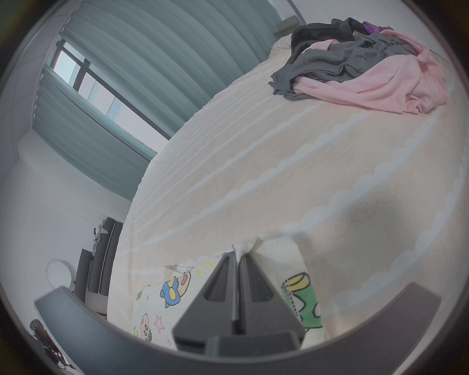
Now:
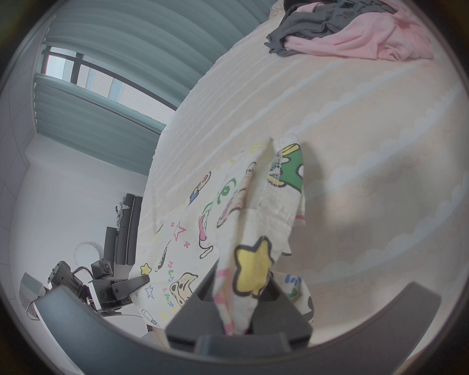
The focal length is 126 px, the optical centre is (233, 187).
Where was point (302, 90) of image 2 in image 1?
[324, 151]
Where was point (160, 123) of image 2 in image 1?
[152, 150]
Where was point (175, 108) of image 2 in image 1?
[168, 138]
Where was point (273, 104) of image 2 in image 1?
[286, 165]
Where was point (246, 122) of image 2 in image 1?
[248, 183]
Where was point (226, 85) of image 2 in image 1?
[223, 125]
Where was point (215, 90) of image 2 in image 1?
[210, 129]
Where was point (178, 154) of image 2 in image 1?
[162, 196]
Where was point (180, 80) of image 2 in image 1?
[176, 110]
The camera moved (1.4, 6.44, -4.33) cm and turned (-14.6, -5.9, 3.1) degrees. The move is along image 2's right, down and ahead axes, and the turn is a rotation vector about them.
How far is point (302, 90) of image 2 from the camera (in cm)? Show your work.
Same point in image 1: (324, 151)
Lens distortion: too large to triangulate
Depth ~ 14.2 cm
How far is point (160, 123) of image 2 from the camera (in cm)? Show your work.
Same point in image 1: (152, 150)
Lens distortion: too large to triangulate
Depth ~ 145.9 cm
